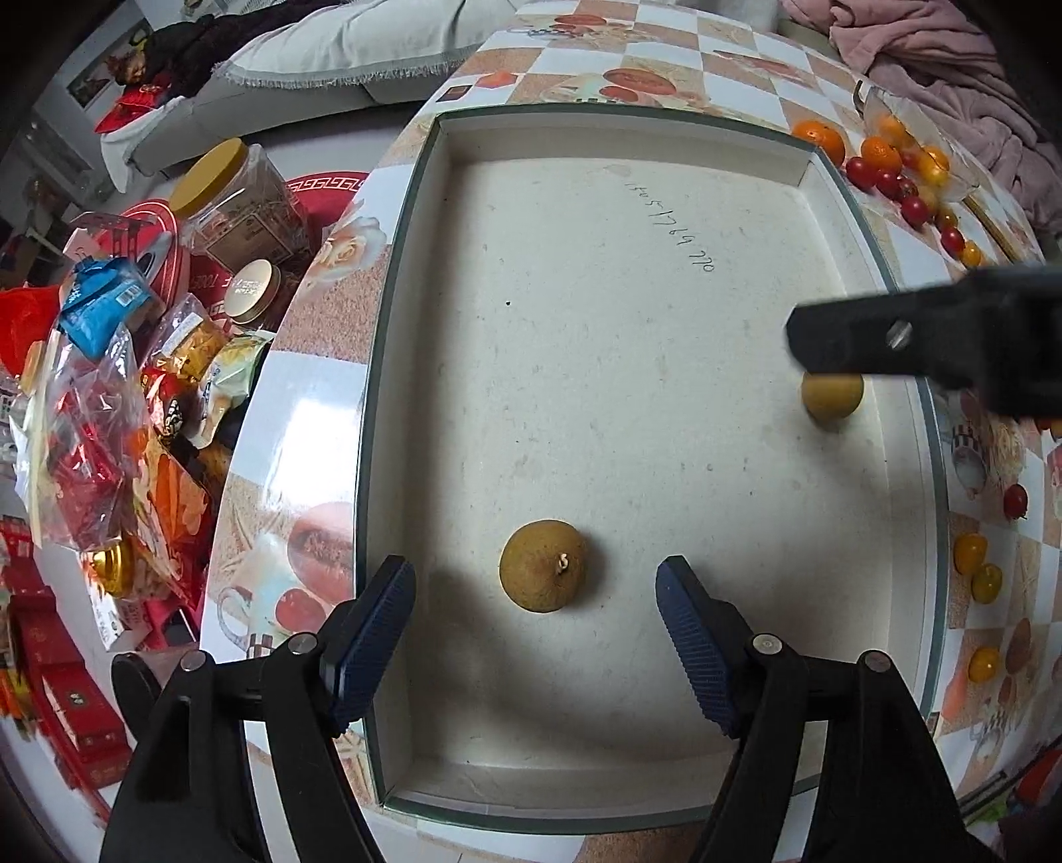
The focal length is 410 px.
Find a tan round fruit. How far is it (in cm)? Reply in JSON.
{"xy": [543, 558], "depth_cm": 11.0}
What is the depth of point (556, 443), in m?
0.141
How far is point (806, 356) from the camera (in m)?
0.084
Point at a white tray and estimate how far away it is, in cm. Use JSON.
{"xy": [569, 364], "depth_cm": 14.7}
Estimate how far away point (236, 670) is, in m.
0.062
